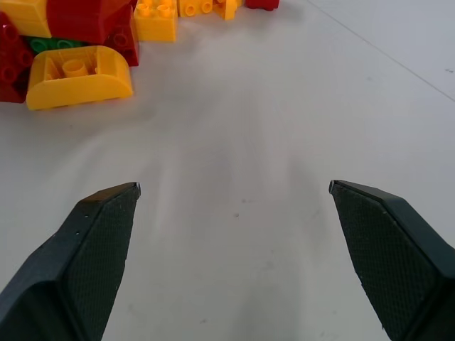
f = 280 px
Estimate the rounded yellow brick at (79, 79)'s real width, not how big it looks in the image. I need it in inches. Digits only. 1.2
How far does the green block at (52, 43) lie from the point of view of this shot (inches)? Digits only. 6.3
